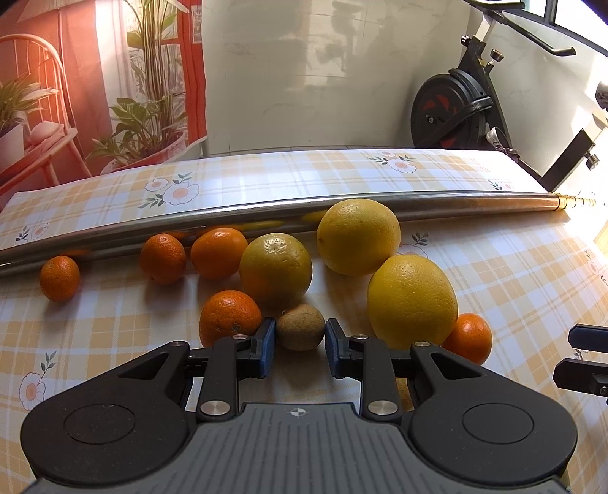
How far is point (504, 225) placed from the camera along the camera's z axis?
0.27m

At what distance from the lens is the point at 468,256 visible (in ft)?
0.77

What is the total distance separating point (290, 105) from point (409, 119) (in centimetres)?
67.0

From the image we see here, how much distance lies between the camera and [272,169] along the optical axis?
309 millimetres

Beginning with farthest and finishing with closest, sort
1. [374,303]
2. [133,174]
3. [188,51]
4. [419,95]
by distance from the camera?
[419,95] > [188,51] > [133,174] > [374,303]

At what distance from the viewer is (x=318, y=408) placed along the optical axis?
6.1 cm

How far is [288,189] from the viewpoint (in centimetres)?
28.3

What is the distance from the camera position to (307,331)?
0.14 meters

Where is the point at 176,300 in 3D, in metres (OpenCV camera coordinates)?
(-0.085, 0.030, 0.185)

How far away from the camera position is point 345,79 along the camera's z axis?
1143 millimetres

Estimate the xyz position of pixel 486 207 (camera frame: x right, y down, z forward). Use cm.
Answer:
(21.0, -5.5, 26.5)

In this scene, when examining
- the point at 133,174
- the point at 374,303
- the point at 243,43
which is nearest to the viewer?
the point at 374,303

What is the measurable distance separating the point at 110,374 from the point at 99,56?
0.83 meters

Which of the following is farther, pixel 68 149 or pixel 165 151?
pixel 165 151

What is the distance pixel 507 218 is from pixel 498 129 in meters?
0.60

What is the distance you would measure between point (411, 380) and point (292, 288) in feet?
0.32

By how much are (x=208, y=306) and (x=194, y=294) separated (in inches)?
1.77

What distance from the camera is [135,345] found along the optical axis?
158 millimetres

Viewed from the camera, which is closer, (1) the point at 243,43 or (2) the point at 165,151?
(2) the point at 165,151

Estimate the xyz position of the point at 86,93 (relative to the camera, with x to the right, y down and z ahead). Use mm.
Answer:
(-560, -432, 498)

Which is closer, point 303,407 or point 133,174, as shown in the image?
point 303,407

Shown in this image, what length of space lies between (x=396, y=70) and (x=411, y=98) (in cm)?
19.0

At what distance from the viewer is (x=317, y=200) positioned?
224 millimetres
